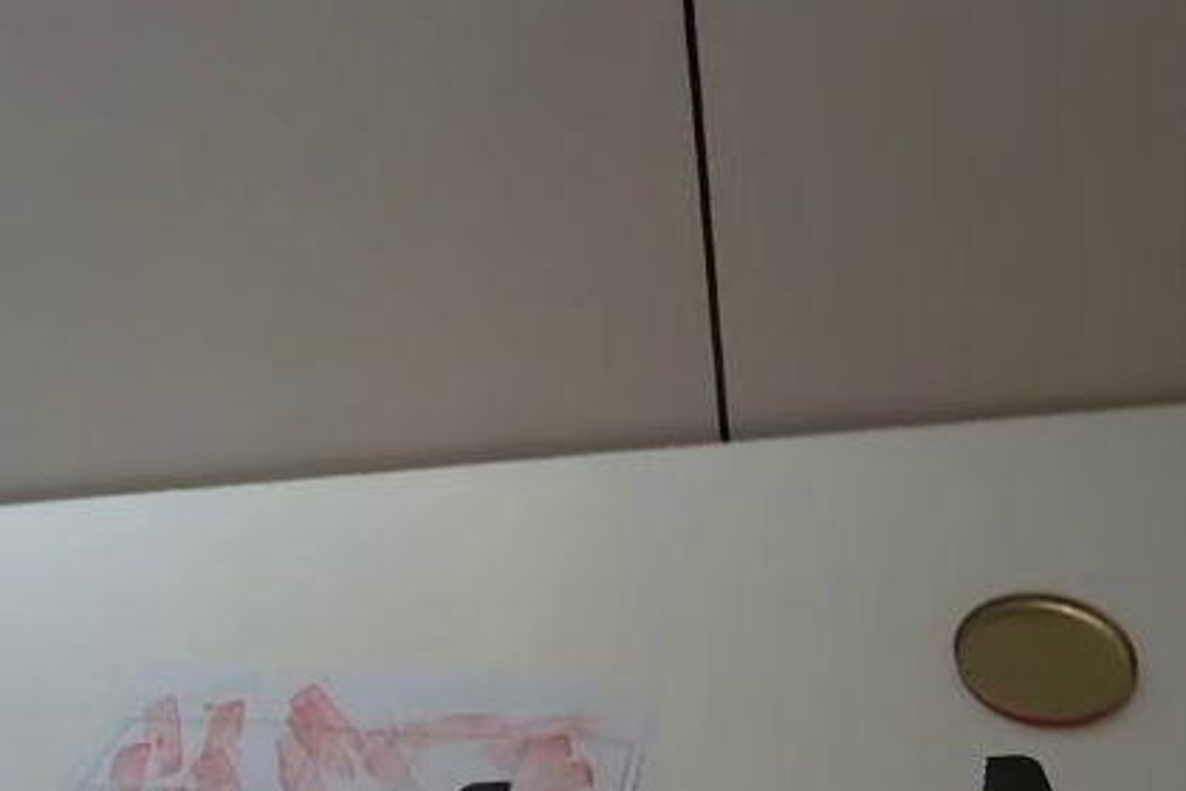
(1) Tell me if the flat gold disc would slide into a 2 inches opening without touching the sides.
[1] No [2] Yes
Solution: 1
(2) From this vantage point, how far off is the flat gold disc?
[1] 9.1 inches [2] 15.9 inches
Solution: 2
